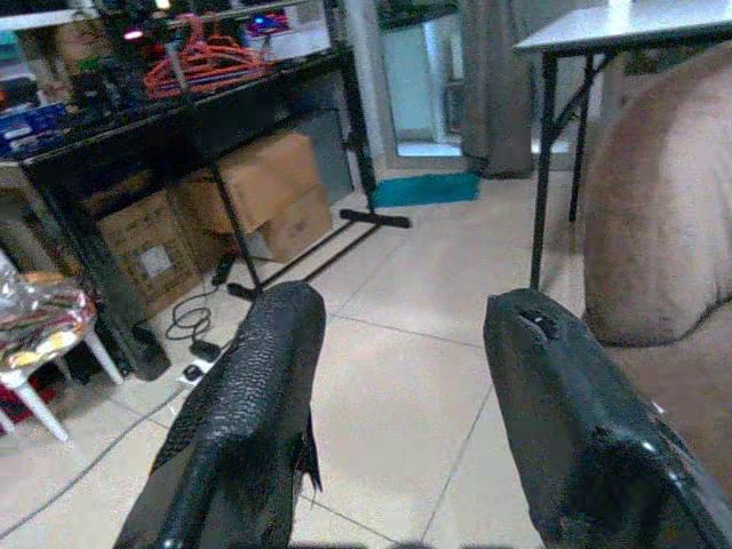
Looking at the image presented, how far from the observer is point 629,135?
0.64m

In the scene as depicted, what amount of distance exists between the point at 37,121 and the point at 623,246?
1.52m

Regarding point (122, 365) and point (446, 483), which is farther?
point (122, 365)

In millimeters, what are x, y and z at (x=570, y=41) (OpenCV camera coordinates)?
(383, -452, 902)

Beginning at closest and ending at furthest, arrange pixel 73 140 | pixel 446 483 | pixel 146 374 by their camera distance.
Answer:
pixel 446 483
pixel 73 140
pixel 146 374

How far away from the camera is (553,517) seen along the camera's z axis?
7.1cm

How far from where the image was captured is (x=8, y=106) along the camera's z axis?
4.329 ft

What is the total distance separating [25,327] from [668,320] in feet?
4.27

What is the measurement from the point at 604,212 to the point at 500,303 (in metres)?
0.59

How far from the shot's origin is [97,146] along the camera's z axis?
1.13 m

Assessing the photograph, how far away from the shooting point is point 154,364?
133.5cm

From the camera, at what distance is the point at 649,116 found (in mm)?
646

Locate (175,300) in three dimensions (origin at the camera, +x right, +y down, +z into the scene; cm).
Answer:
(-70.8, 9.5, 166.6)

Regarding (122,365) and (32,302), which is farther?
(122,365)

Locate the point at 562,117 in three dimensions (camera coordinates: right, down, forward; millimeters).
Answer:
(443, -367, 1090)

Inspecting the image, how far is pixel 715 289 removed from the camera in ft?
2.22

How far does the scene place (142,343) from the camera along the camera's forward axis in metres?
1.29

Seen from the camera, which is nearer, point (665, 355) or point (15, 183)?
point (665, 355)

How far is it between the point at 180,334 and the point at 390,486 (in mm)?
887

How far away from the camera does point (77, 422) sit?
1.24 meters

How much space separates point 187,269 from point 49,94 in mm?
706

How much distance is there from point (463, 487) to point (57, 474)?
959 millimetres

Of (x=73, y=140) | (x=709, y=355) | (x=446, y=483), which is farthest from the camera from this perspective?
(x=73, y=140)
